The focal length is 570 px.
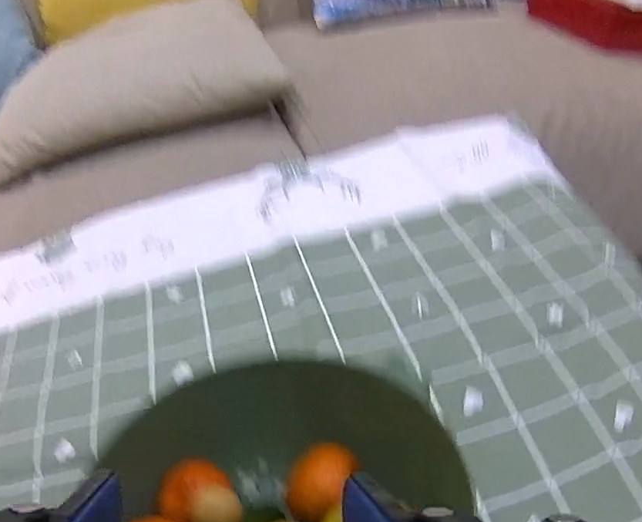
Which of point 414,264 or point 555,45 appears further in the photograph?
point 555,45

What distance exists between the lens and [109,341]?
462 mm

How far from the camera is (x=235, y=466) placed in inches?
13.01

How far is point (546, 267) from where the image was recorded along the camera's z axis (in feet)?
1.50

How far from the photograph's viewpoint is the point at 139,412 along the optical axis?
29.3 cm

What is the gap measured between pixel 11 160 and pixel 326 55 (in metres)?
0.51

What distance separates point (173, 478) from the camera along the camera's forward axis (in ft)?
0.97

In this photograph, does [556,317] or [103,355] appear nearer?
[556,317]

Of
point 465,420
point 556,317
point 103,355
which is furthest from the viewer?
point 103,355

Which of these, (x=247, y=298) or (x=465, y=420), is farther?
(x=247, y=298)

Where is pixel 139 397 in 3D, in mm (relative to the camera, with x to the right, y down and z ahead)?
(-134, 100, 406)

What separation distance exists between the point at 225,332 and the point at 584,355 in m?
0.28

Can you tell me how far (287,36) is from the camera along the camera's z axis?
1008mm

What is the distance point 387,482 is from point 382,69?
0.67 m

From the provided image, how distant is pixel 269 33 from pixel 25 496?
941 millimetres

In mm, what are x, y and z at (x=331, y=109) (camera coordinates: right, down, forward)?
(17, -203, 759)

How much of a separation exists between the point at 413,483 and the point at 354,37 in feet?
2.71

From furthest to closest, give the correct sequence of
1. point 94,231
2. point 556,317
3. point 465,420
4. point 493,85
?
point 493,85 → point 94,231 → point 556,317 → point 465,420

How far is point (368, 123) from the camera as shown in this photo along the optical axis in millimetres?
715

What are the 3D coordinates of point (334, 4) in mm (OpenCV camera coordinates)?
(38, -465, 974)

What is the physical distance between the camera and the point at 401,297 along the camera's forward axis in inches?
17.85

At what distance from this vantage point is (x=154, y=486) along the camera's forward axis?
30.0cm

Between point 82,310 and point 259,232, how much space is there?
0.600 feet
